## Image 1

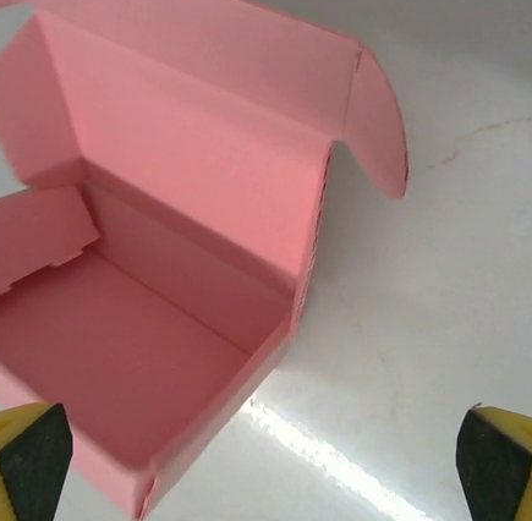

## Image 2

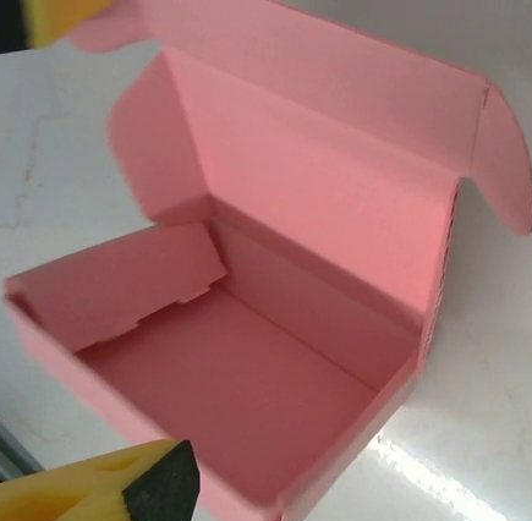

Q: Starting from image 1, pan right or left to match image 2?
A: Left
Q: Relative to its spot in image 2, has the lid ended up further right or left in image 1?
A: Left
